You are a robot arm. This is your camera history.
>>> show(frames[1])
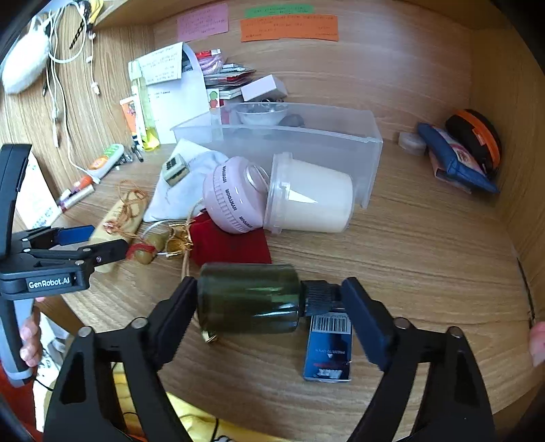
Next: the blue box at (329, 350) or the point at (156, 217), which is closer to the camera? The blue box at (329, 350)
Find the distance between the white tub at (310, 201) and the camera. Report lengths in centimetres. 14.9 centimeters
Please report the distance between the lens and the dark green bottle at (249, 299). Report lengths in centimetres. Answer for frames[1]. 9.6 centimeters
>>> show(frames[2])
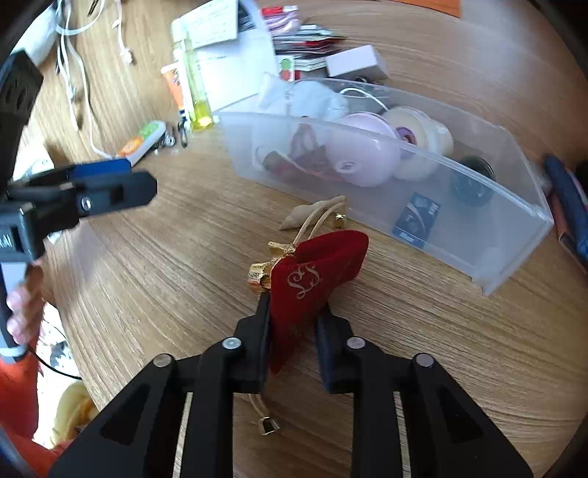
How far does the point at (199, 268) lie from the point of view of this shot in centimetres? 16.1 centimeters
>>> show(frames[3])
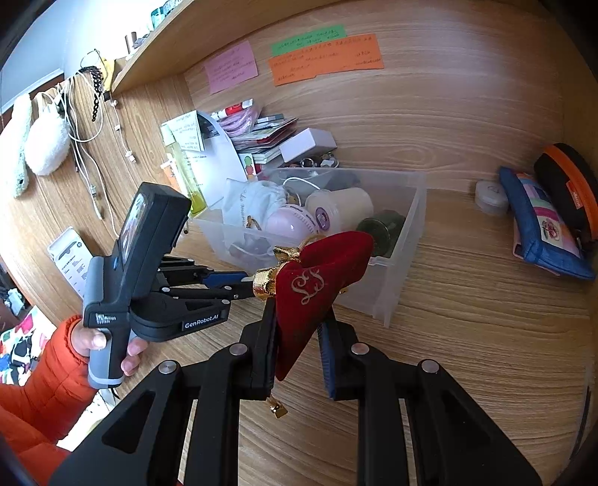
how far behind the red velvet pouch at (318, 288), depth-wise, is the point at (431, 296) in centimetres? 9.7 centimeters
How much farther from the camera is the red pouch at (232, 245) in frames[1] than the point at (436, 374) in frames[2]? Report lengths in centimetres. 10.8 centimeters
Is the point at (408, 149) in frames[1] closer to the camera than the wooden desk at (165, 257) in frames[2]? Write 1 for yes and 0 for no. 0
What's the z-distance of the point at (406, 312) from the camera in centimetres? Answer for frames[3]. 18.9 centimeters
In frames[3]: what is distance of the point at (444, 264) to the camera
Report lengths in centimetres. 21.8 centimeters
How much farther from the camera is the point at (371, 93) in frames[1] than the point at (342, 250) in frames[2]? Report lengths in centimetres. 22.8 centimeters
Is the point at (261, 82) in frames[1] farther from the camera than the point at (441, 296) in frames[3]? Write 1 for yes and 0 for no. 1
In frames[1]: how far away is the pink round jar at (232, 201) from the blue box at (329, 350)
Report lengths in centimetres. 11.6 centimeters
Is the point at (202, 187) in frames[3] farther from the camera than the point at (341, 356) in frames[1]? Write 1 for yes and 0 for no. 1
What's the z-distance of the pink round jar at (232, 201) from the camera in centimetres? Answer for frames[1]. 14.4 centimeters
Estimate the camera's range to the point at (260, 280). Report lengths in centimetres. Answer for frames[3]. 12.8 centimeters
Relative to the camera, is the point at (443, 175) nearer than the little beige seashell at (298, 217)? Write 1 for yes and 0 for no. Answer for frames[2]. 1
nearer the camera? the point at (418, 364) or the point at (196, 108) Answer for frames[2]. The point at (418, 364)
